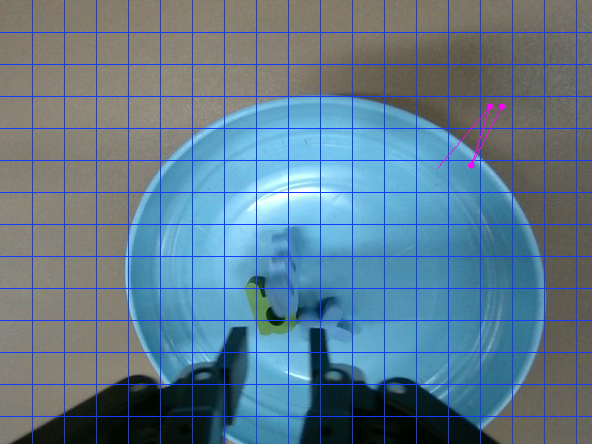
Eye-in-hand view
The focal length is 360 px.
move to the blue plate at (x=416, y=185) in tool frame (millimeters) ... right: 65, up: 81, forward: 9
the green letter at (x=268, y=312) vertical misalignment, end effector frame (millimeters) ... up: 12
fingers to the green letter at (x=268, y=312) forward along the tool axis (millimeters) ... 32
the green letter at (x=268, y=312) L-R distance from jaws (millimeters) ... left: 6
